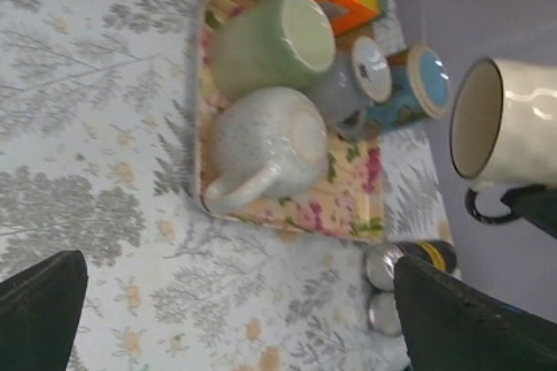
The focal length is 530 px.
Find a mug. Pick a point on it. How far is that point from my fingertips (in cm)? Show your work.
Where the fingertips would meet: at (238, 263), depth ≈ 14.9 cm
Mug: at (270, 141), depth ≈ 42.0 cm
Forward = object depth − fingertip depth = 42.0 − 14.9 = 27.1 cm
Right of the fingertips ≈ 2.3 cm
Down from the fingertips ≈ -6.4 cm
Straight-line distance = √(forward² + right² + down²) = √(27.1² + 2.3² + (-6.4)²) = 27.9 cm
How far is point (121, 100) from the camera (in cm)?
42.3
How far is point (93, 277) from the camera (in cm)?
38.4
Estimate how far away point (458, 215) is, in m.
0.84
